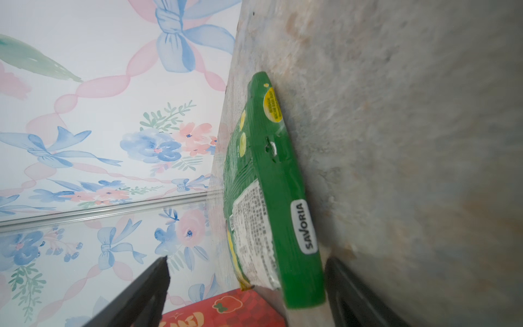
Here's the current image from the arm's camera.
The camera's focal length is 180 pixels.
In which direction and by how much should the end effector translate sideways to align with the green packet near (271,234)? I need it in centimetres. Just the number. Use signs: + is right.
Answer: 1.4
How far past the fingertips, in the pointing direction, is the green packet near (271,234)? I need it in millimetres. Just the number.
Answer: 8
